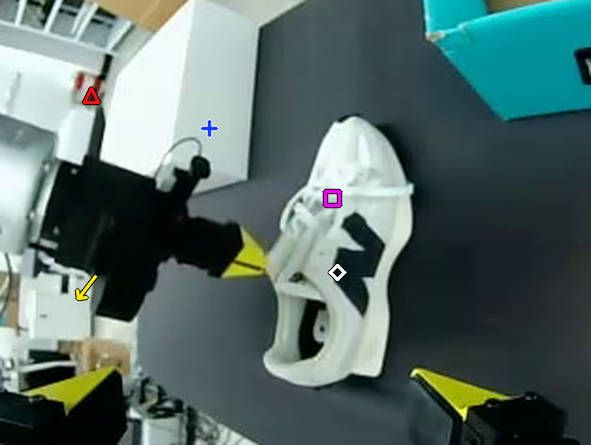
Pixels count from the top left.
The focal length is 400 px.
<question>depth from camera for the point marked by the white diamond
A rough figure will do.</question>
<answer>15 inches</answer>
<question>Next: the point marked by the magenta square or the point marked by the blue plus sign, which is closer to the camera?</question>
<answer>the point marked by the magenta square</answer>
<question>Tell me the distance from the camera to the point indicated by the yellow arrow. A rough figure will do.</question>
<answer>136 inches</answer>
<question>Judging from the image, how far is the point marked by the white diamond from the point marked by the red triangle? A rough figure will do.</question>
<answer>202 inches</answer>
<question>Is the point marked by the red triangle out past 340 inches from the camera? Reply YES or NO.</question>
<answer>NO</answer>
